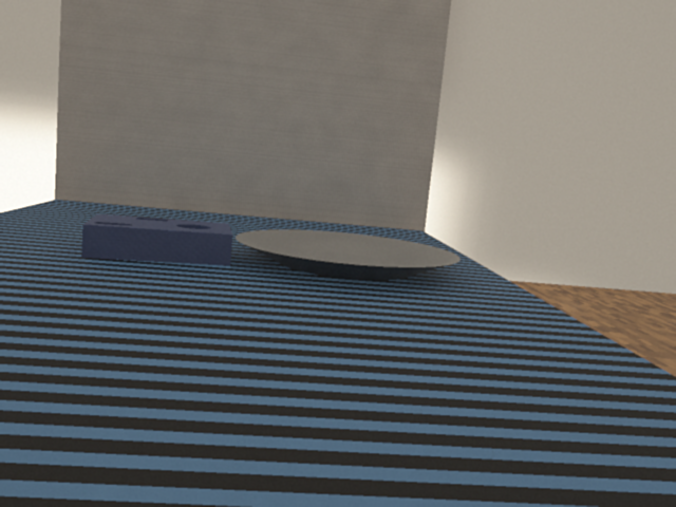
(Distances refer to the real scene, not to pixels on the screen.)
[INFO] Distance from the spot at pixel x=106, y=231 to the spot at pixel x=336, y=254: 28.5 centimeters
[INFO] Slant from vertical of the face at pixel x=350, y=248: 73 degrees
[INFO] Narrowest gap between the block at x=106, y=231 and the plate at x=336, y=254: 0.6 centimeters
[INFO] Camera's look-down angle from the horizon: 8 degrees
